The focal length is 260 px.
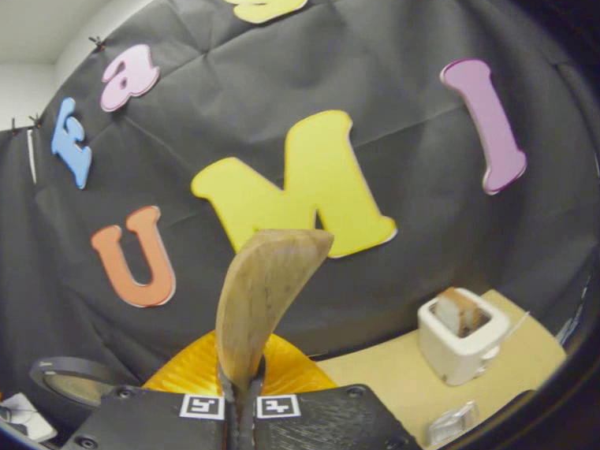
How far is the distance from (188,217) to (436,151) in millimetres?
573

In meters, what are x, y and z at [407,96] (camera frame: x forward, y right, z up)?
(0.442, 0.237, 0.290)

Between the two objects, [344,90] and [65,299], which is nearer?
[344,90]

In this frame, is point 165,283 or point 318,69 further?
point 165,283

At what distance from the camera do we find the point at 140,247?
61.5cm

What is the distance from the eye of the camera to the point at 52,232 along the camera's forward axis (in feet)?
2.235

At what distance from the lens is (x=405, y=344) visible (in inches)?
23.18

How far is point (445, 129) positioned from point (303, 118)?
29.5cm

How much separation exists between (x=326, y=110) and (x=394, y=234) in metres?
0.303

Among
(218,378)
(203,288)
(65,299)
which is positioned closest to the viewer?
(218,378)

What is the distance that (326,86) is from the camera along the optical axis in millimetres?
466

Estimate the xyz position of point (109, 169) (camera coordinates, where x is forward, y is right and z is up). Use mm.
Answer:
(598, -547, 199)

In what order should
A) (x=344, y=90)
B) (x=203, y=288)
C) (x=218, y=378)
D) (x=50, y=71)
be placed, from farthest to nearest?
(x=50, y=71), (x=203, y=288), (x=344, y=90), (x=218, y=378)

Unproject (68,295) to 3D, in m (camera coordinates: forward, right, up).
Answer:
(0.699, -0.908, -0.332)

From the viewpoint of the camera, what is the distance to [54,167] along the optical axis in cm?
66.1

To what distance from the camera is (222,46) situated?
474 millimetres

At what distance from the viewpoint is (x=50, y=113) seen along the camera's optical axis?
631 mm

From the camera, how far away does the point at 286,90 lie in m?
0.480

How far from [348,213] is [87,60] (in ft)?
3.660

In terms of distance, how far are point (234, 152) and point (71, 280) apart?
85.9 cm

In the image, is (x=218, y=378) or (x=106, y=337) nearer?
(x=218, y=378)

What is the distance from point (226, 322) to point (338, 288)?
0.491m

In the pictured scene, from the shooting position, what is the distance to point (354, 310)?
55.6 centimetres
